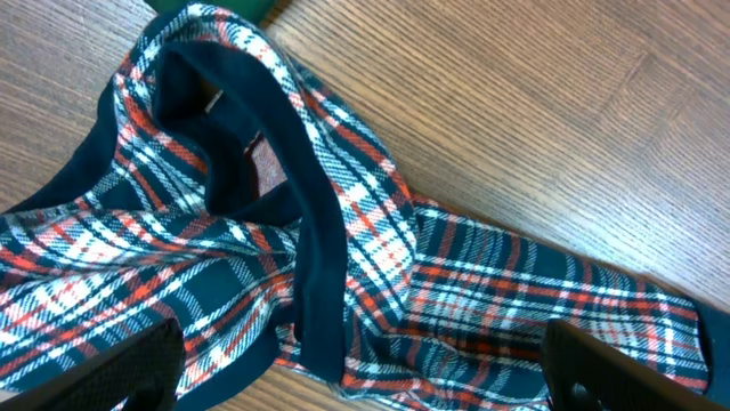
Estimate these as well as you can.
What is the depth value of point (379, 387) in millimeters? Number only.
160
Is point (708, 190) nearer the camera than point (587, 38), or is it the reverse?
point (587, 38)
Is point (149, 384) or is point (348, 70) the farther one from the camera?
point (348, 70)
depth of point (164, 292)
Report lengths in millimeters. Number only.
158
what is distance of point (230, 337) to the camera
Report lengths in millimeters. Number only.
165
